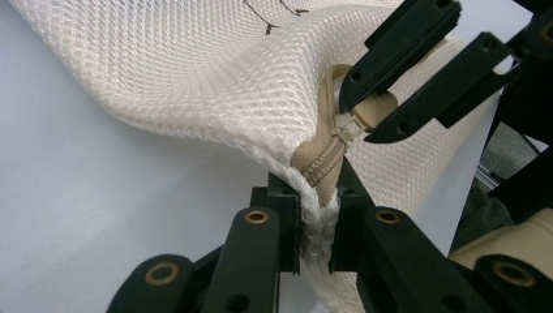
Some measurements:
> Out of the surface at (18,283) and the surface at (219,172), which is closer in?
The surface at (18,283)
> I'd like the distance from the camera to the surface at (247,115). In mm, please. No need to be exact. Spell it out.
Seventy-five millimetres
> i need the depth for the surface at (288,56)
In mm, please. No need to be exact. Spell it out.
Eighty-five millimetres
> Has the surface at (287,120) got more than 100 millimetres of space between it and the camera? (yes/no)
No
